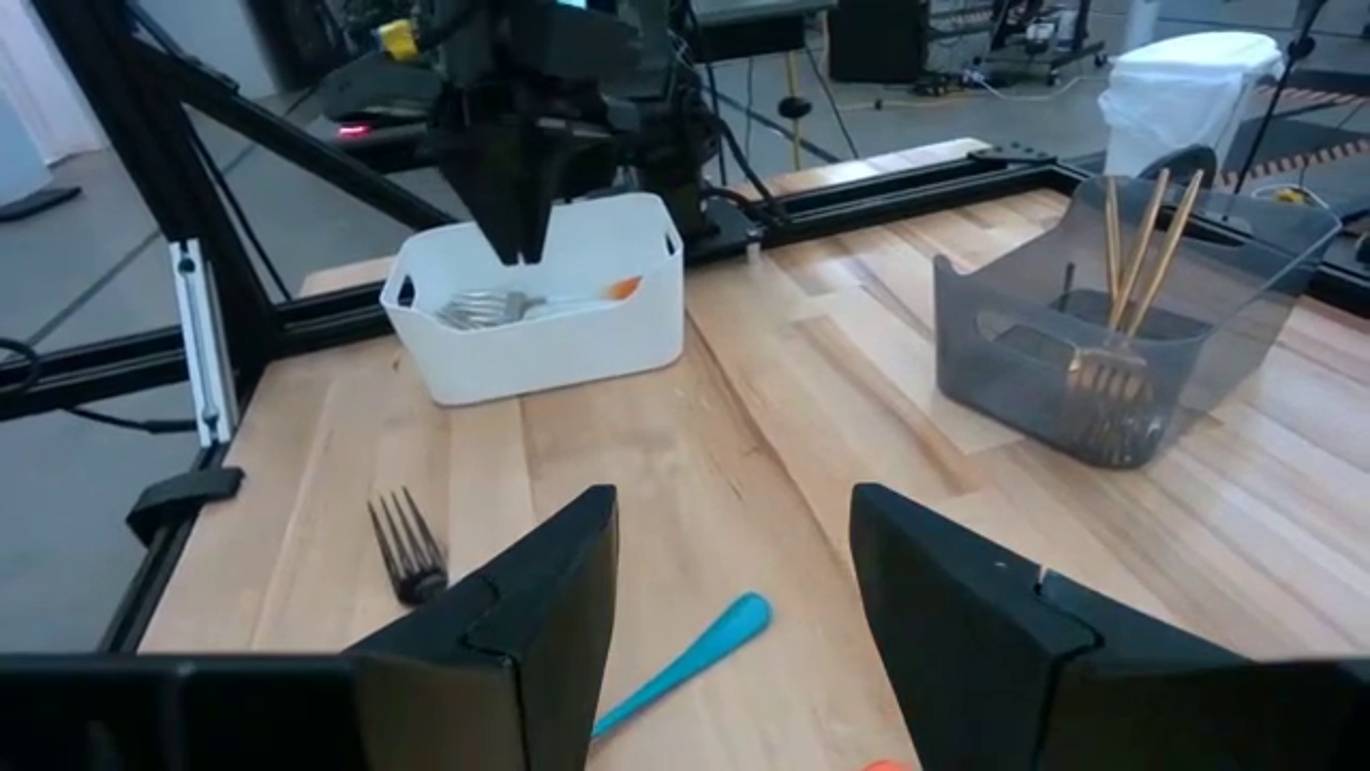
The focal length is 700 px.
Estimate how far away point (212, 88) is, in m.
0.450
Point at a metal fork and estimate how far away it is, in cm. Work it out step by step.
Pixel: (416, 566)
Edges: (382, 556), (433, 539)
Span in the image = √((433 - 382)² + (556 - 539)²) = 54 px
Physical span ≈ 2.7 cm
Depth = focal length · physical span / span in the image = 700 · 2.7 / 54 = 35.0 cm
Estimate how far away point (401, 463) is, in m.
0.424
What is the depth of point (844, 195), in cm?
67.7
